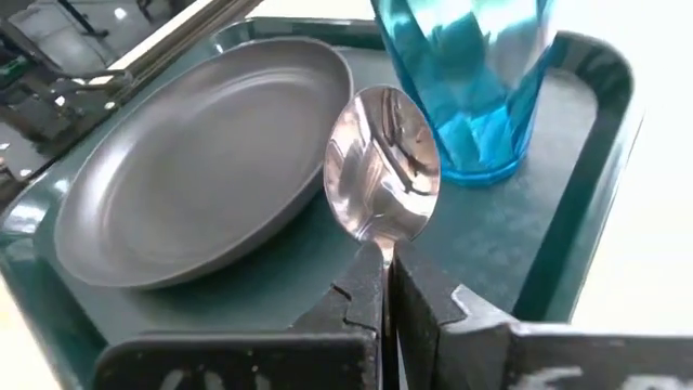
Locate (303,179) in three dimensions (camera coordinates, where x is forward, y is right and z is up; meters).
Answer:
(0.259, -0.035, 0.012)

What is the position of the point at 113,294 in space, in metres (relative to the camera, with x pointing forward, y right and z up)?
(0.255, -0.173, -0.072)

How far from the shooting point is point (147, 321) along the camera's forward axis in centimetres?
23.2

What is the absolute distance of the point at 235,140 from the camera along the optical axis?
0.313m

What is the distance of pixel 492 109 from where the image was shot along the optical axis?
0.608ft

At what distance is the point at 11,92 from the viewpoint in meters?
0.359

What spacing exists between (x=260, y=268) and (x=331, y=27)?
26.2cm

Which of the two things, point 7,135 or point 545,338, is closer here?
point 545,338

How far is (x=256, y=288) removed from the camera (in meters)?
0.221

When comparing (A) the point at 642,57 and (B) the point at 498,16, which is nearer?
(B) the point at 498,16

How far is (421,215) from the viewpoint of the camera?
0.377ft

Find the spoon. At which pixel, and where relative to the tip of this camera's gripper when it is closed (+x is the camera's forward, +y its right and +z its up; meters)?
[382, 163], offset (0.008, 0.000, 0.029)

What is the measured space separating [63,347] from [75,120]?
29.2 centimetres

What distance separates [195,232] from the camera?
0.262 metres

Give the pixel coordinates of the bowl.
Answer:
(206,157)

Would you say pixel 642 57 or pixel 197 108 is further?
pixel 197 108

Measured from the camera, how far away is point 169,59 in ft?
1.556

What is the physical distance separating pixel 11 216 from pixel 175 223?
0.201m

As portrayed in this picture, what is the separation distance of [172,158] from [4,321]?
7.23 inches
